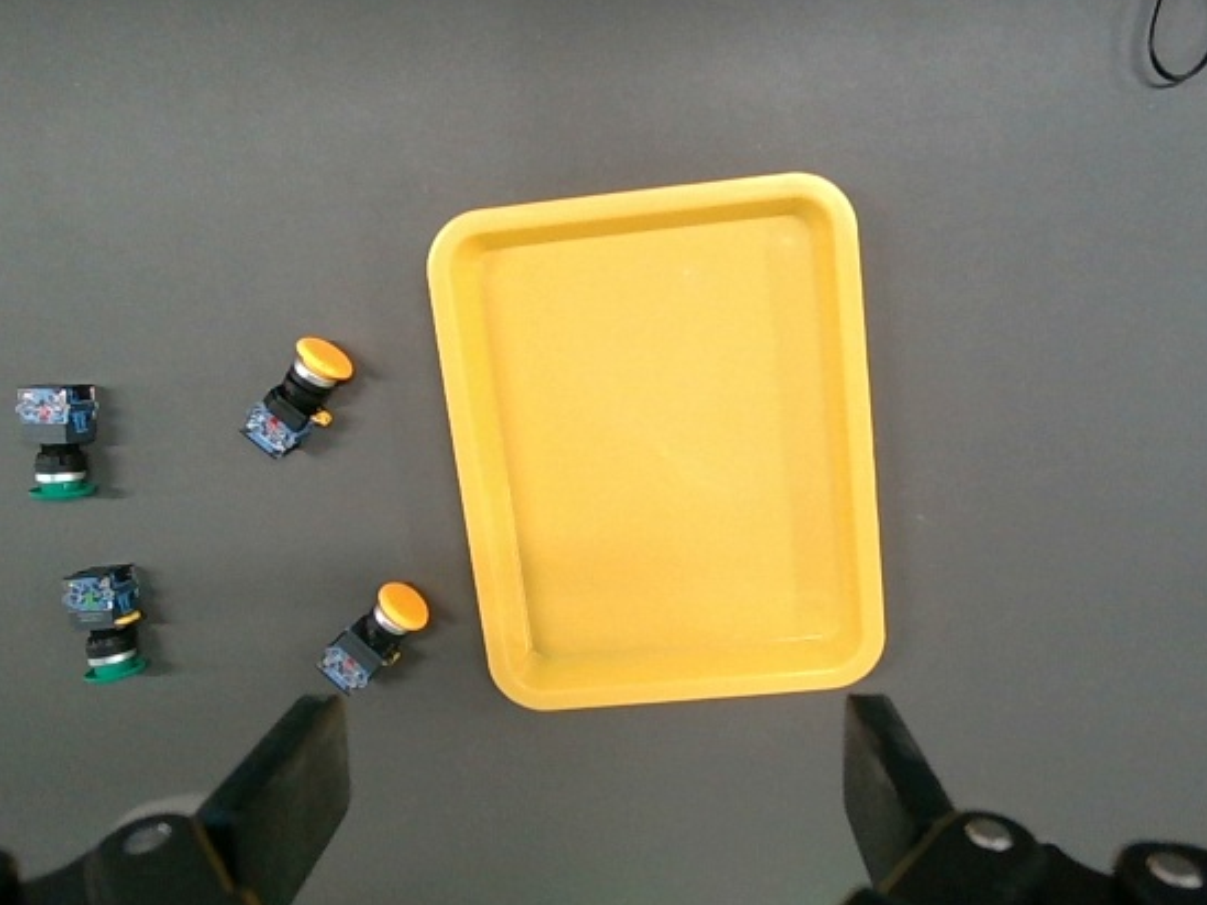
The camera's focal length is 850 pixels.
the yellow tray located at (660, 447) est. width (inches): 10.6
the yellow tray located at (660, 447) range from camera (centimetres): 56.9
